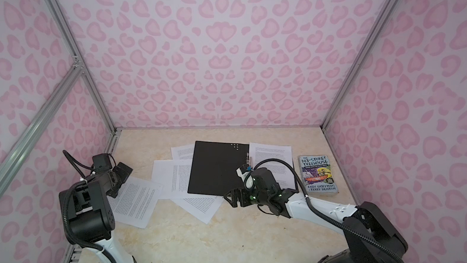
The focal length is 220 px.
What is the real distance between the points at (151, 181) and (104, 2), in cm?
72.8
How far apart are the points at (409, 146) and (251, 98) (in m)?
0.65
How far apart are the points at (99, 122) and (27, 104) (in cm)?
45.1
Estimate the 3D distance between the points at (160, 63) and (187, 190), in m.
0.57
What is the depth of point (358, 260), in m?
0.47
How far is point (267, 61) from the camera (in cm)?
98.7
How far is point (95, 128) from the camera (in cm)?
112.4
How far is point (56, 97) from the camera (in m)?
0.79
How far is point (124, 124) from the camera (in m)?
1.26
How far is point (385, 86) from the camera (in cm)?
85.8
